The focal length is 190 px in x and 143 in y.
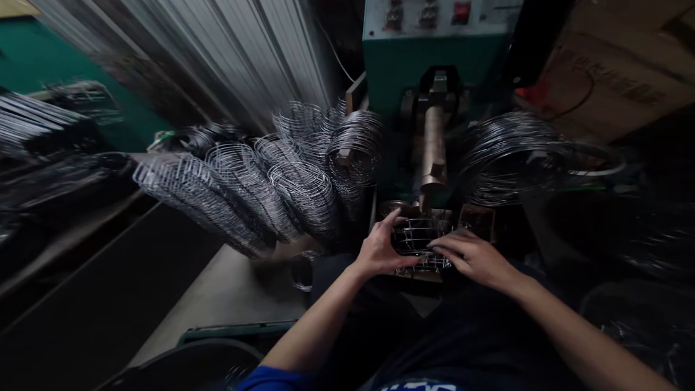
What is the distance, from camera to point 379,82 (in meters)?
0.477

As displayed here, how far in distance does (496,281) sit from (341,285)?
0.754 feet

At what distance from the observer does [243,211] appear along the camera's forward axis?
898 millimetres

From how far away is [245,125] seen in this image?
152.5 centimetres

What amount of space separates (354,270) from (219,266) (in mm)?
1161

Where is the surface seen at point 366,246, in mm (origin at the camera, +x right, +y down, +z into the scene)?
(36, 124, 348)

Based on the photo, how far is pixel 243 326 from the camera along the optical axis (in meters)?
0.639

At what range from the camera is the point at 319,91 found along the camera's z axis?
1166 mm

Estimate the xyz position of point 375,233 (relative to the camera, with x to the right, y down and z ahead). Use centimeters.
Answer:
(5.3, 9.1, 34.3)

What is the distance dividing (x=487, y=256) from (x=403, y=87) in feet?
1.653

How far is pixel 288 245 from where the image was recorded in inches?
45.83

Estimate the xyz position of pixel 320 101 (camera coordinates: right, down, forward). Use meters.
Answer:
(-0.151, -0.747, 1.228)

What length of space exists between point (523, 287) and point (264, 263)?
3.865 feet

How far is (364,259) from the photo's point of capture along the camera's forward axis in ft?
1.103

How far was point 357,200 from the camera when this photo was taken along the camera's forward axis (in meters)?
0.911

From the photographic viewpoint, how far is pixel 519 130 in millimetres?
364

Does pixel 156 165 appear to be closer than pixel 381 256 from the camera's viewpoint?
No

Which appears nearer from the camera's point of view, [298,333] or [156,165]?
[298,333]

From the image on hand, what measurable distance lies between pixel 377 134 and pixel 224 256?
1.223 metres

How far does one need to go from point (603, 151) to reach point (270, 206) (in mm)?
1371
